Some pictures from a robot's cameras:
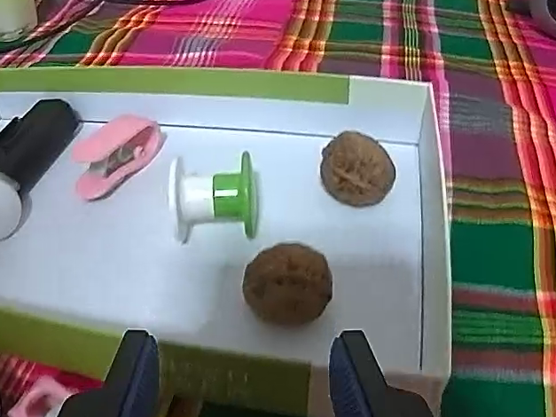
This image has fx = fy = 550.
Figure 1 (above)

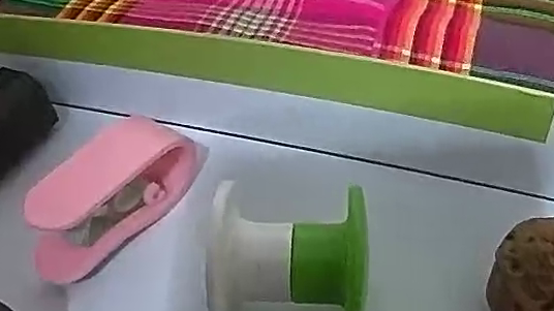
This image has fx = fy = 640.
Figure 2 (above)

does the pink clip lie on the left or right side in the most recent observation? left
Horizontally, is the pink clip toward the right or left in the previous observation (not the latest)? left
